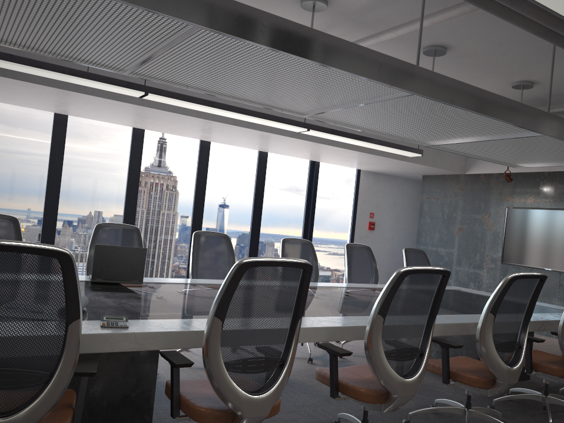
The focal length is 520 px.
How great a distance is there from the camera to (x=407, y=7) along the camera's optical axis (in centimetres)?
471

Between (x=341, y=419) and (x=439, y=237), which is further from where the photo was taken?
(x=439, y=237)

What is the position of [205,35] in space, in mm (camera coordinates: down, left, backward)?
(-985, 429, -2915)

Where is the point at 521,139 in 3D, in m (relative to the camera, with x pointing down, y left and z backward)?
(-0.67, -2.24, -4.90)

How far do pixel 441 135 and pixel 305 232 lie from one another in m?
5.18

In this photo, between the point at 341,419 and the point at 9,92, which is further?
the point at 9,92

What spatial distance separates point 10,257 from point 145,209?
663 cm

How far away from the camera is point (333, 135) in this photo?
649cm

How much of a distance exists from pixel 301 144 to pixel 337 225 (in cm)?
286

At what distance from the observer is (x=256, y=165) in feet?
30.8

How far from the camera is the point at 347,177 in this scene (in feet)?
34.3

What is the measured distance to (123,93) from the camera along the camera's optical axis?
522 centimetres

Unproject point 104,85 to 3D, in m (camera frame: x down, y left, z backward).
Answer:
(-1.20, 1.69, -4.97)

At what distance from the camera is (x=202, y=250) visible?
16.2 feet

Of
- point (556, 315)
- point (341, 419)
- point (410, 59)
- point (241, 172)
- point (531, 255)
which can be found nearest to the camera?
point (341, 419)

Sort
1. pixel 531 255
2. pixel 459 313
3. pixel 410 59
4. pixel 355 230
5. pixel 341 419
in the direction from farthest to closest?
pixel 355 230, pixel 531 255, pixel 410 59, pixel 459 313, pixel 341 419

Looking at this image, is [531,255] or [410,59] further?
[531,255]

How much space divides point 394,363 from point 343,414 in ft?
2.27

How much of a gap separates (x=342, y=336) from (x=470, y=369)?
112 centimetres

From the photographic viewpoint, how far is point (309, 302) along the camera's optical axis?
3864 millimetres

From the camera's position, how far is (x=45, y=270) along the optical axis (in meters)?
1.84

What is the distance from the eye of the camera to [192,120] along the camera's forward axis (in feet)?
22.4

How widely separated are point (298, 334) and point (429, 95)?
2089 millimetres
